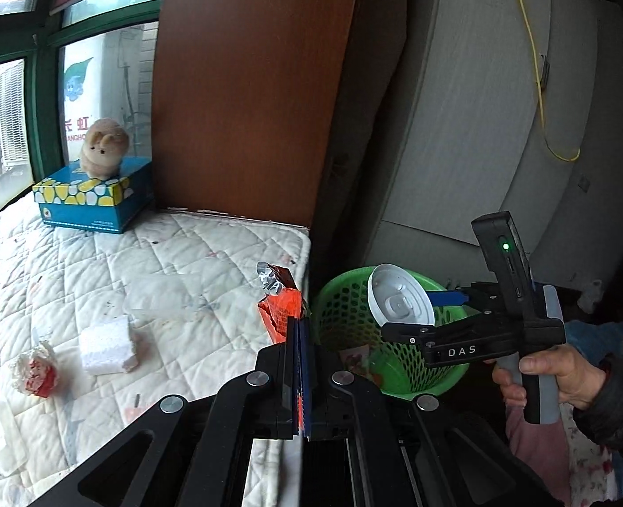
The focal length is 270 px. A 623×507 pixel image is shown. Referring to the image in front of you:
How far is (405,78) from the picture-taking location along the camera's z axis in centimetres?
55.8

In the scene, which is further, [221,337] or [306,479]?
[221,337]

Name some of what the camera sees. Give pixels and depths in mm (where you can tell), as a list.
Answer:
- red wrapper [281,310]
- mattress [161,265]: 342 mm

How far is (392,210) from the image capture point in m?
0.716

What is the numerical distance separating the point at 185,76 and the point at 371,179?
581 millimetres

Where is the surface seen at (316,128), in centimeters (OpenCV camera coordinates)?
(0.9, -18.9, 38.5)

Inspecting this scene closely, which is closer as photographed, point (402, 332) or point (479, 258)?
point (402, 332)

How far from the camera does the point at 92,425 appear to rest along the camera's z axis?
0.501 feet

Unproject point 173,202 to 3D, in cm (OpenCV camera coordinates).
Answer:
(-25.4, -9.6, 45.6)

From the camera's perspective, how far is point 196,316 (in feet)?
0.944

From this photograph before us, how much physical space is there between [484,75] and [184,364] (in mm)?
821

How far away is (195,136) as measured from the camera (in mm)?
387

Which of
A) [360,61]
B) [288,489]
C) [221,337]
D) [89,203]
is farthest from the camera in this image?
[360,61]

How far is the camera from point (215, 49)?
305 mm

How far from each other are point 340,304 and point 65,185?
547 mm

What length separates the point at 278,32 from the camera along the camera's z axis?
295mm

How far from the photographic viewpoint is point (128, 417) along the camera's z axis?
0.175 m

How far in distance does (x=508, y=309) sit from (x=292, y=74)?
1.273ft
